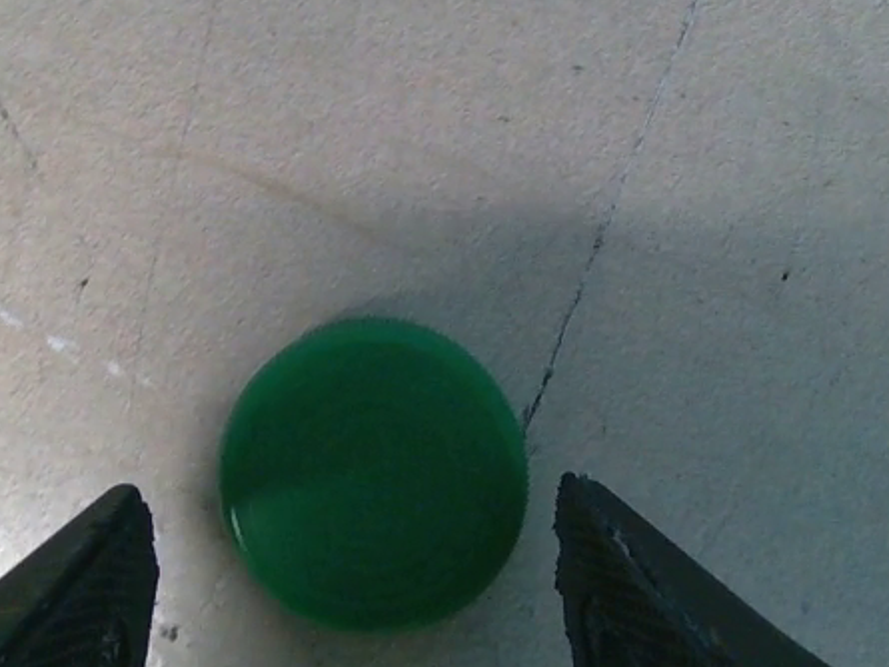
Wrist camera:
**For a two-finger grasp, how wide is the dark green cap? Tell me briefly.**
Maybe 1.5 inches.

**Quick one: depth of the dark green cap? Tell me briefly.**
The depth is 3.8 inches.

